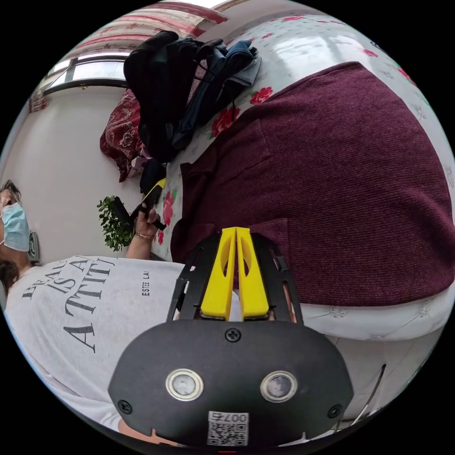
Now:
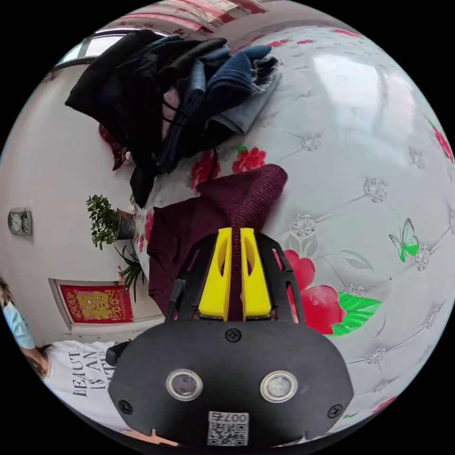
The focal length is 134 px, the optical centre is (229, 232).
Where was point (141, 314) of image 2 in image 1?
hidden
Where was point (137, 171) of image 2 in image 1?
[146, 170]
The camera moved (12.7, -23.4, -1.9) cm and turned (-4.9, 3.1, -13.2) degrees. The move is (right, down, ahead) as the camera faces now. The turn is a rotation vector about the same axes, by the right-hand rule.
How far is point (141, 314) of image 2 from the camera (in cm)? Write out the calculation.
In image 1: hidden, so can't triangulate
Estimated depth ≈ 157.3 cm
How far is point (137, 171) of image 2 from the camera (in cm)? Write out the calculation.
In image 1: (146, 170)
Lens distortion: too large to triangulate
Estimated depth ≈ 76.9 cm
